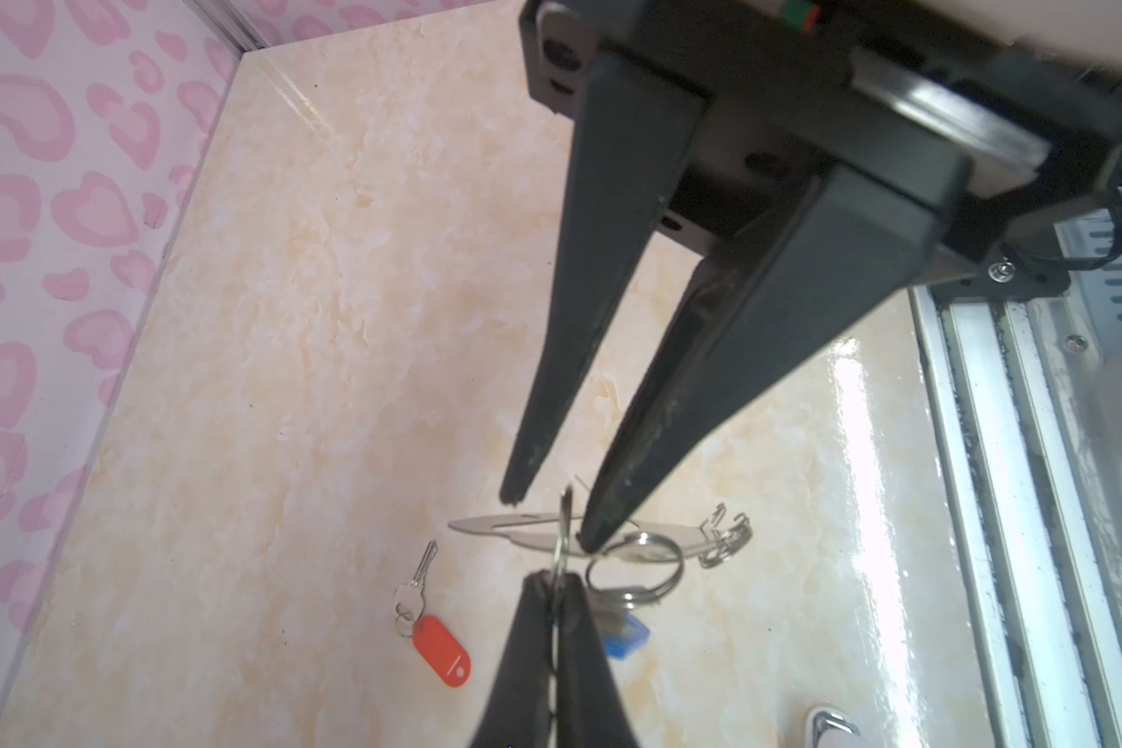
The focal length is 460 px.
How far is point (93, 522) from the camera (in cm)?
42.5
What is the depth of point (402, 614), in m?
0.331
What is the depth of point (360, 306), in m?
0.430
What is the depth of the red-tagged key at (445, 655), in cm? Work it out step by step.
Physical size ≈ 4.9 cm
Edge pixels: (416, 622), (466, 679)
Apparent size = √((466 - 416)² + (679 - 622)²) = 76 px
Distance = focal length · physical size / apparent size = 460 · 4.9 / 76 = 29.7 cm
